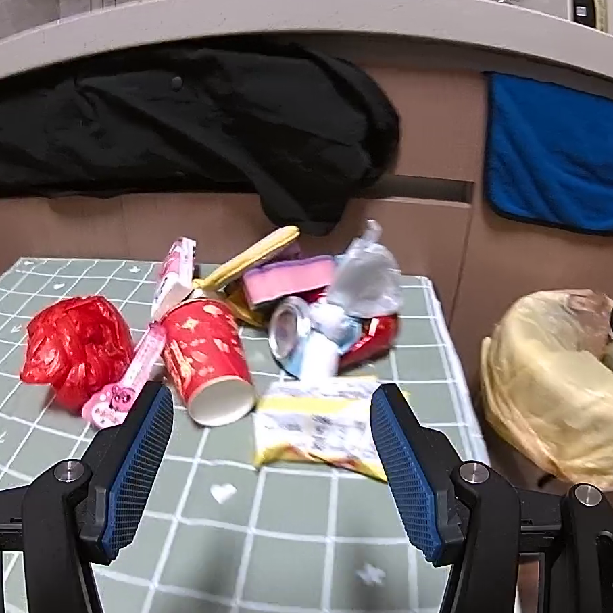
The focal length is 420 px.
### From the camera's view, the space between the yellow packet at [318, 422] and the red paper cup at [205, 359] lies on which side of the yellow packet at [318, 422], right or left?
left

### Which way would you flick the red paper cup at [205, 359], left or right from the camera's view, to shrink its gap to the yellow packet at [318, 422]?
right

